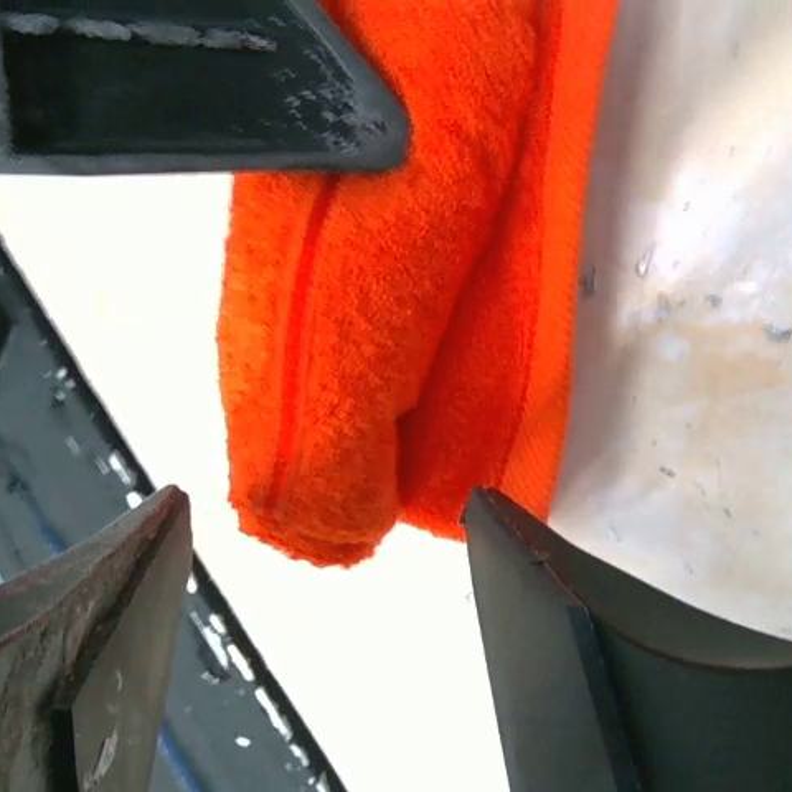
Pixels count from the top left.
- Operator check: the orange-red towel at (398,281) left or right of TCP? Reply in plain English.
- From the hand's current position, the orange-red towel at (398,281) is to the right.
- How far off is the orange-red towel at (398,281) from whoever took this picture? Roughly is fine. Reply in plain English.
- From where the picture was taken, the orange-red towel at (398,281) is about 14 centimetres away.
